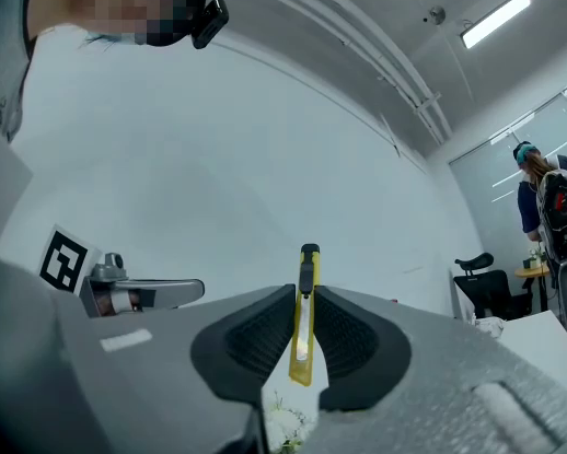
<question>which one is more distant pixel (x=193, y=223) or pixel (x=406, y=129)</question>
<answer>Pixel (x=406, y=129)</answer>
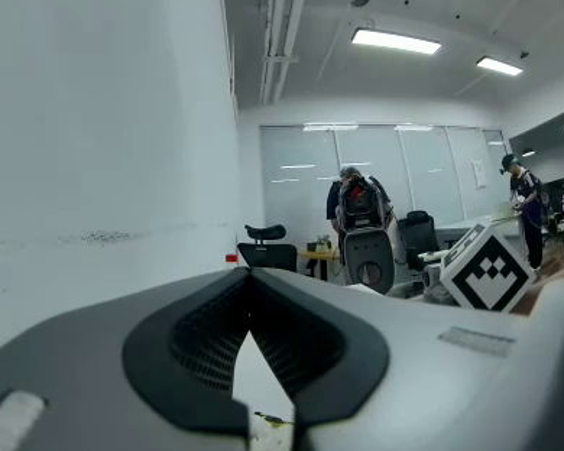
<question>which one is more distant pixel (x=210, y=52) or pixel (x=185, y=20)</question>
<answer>Pixel (x=210, y=52)</answer>
